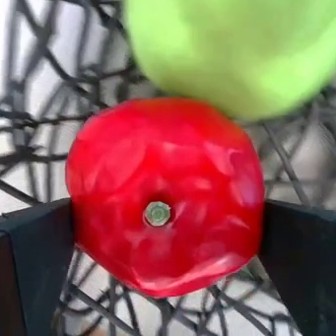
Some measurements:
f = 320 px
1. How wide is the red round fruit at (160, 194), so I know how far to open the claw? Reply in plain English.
The physical width of the red round fruit at (160, 194) comes out to 5.8cm.
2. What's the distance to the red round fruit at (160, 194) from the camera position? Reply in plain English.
Looking through the camera, the red round fruit at (160, 194) is about 8.8cm away.
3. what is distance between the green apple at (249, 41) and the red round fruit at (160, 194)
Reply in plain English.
The estimated distance from the red round fruit at (160, 194) to the green apple at (249, 41) is 4.7cm.
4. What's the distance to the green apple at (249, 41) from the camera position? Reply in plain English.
The distance from the camera to the green apple at (249, 41) comes out to 8.4cm.
